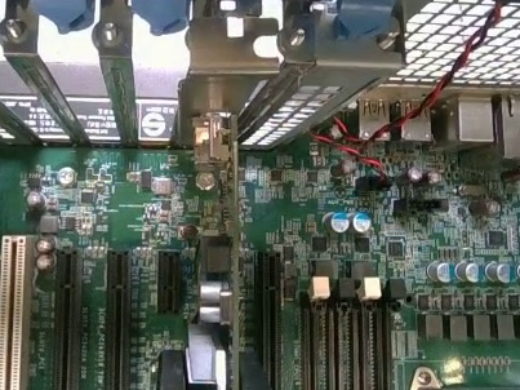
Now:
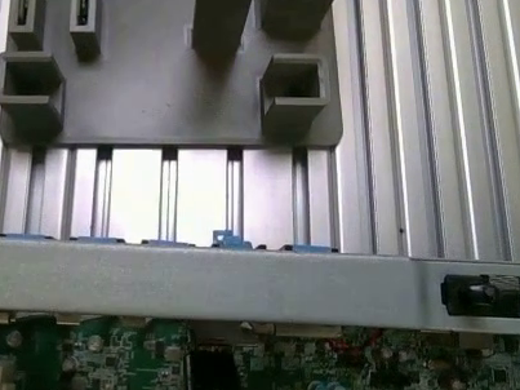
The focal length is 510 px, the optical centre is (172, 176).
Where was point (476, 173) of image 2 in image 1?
out of view
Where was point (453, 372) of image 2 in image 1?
[486, 198]
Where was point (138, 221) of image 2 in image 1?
hidden
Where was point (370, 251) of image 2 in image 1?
hidden
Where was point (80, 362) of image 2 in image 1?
[50, 199]
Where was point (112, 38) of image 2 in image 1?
out of view
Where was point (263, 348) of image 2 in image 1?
[270, 176]
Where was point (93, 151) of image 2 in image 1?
out of view
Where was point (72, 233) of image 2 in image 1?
hidden
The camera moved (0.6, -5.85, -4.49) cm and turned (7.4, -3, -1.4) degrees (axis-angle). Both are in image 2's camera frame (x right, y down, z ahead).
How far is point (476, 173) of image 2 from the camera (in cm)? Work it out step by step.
Same point in image 1: out of view, so can't triangulate
Depth by eye ≈ 30.7 cm
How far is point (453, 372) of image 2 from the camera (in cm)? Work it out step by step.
Same point in image 1: (486, 198)
Lens distortion: small
Without the rotation = (486, 198) rotated by (-7.4, 3, 1.4) degrees = (528, 275)
Disparity in y = 275 - 372 = -97 px
Pixels from centre = 275 - 176 = 99 px
Depth = (focal length * move down - pixels from centre * move ahead) / disparity = (510 * (-5.85) - 99 * (-4.49)) / (-97) = (-2983.5 - (-444.51)) / (-97) = -2538.99 / (-97) = 26.2 cm
